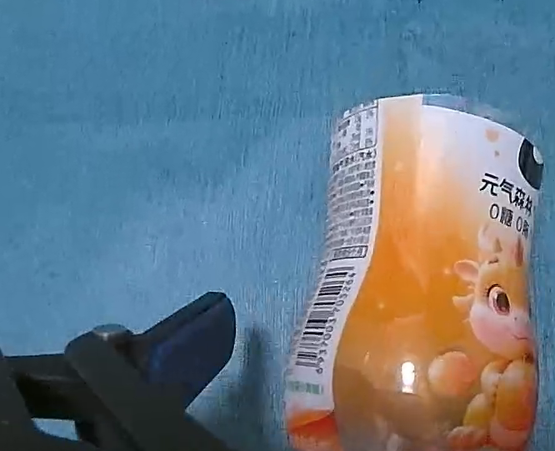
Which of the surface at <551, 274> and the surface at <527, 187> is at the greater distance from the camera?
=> the surface at <551, 274>
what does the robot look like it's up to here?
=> probably reaching to grasp the container
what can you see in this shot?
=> orange-labelled plastic container, blue-teal cloth, dark gripper
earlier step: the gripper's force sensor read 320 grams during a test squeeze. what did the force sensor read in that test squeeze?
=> it read 320 grams.
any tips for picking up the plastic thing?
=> grip gently so it doesn't crush
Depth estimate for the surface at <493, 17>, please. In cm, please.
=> about 22.2 cm
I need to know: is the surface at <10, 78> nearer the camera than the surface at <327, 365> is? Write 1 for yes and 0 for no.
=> 0
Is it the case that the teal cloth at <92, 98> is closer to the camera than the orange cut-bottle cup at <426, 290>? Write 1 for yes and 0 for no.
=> 0
